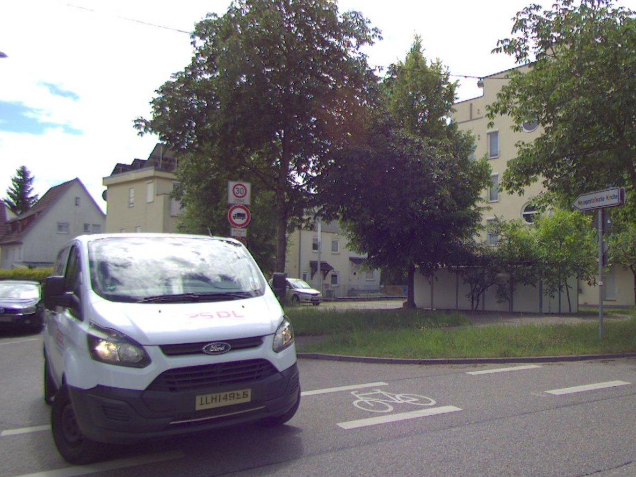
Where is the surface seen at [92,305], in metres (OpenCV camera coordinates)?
(-1.84, 0.54, 4.66)

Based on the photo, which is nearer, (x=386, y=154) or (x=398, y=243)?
(x=386, y=154)

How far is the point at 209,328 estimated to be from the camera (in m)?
4.56

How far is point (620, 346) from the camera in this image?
9610mm

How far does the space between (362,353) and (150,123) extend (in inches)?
355

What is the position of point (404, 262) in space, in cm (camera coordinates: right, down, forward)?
(364, 96, 2185)

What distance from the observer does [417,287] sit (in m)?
24.6

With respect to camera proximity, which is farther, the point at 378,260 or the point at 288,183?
the point at 378,260

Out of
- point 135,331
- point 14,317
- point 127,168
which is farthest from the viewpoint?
point 127,168

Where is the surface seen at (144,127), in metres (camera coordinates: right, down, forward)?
(-4.99, -3.11, 16.54)

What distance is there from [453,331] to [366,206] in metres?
11.8

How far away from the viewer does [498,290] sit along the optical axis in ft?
68.8

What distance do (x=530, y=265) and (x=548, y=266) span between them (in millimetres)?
2049

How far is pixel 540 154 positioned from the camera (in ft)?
38.8

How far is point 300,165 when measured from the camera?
21.0 metres

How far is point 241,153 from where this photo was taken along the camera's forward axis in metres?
20.4

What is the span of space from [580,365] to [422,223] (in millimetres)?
13340

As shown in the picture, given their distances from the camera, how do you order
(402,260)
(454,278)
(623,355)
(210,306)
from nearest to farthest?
(210,306) < (623,355) < (402,260) < (454,278)

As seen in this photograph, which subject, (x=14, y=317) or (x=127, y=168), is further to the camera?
(x=127, y=168)

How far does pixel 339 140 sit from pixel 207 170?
6.19 meters

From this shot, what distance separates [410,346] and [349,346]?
121 cm

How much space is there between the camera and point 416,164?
15989 millimetres

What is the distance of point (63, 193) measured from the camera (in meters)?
55.5
